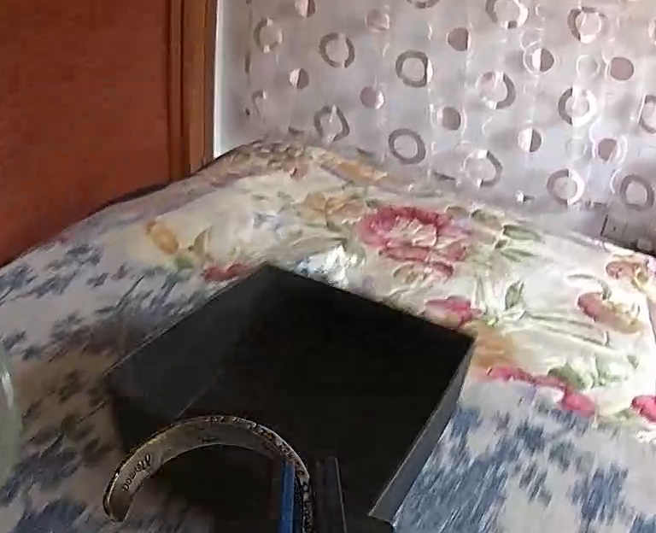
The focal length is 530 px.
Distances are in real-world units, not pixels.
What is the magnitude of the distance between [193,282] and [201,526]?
0.678ft

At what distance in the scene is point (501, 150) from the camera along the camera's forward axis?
6.390ft

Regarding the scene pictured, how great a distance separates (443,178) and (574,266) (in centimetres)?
103.9

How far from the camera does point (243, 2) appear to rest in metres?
2.084

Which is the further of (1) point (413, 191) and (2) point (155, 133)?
(1) point (413, 191)

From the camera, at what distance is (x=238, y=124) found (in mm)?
2352

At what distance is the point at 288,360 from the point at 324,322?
0.031 m

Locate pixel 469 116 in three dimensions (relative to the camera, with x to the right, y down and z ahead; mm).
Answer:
(547, -593, 1947)

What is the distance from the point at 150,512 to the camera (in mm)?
208

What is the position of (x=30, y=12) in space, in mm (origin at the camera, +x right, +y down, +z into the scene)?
(-558, -517, 816)

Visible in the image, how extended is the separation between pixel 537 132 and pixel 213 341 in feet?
6.225

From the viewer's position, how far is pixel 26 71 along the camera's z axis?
85.8cm

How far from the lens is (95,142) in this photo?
1.100 metres

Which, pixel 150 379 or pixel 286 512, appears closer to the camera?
pixel 286 512

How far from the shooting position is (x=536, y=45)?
67.90 inches

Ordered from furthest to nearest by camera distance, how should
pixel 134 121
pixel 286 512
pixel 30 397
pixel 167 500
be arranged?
pixel 134 121
pixel 30 397
pixel 167 500
pixel 286 512

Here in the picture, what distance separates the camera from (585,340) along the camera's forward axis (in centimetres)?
86.0
